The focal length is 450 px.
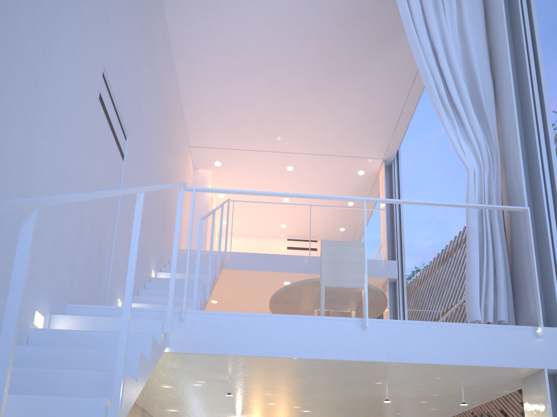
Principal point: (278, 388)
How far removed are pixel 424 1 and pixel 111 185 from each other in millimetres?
1754

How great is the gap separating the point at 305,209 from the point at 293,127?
110cm

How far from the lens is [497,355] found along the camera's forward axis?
5.39ft

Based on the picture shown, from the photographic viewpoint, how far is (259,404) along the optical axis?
2439mm

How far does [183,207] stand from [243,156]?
0.80 meters

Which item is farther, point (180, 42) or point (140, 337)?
point (180, 42)

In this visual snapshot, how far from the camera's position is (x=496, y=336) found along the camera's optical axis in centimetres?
166

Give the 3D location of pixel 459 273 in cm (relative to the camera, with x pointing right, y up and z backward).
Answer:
(232, 148, -575)

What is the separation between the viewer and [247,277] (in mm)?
3823

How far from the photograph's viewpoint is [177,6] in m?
2.82

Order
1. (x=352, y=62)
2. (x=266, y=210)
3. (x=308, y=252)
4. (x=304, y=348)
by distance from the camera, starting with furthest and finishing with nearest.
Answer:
(x=308, y=252), (x=266, y=210), (x=352, y=62), (x=304, y=348)

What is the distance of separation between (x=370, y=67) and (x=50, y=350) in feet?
10.5

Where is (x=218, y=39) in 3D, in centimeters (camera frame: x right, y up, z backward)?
(-40, 236, -302)

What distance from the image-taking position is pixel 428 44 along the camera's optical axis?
2107 mm

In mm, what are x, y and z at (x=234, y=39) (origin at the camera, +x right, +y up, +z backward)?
(-299, 2353, -3015)

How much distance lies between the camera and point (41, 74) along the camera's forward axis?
1352mm

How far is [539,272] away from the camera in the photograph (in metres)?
1.81

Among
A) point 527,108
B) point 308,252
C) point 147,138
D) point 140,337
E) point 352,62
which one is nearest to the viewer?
point 140,337

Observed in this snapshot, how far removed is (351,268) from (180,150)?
2.46 m

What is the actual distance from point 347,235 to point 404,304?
1869 mm

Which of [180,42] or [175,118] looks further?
[175,118]

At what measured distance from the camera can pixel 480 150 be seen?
2001 millimetres
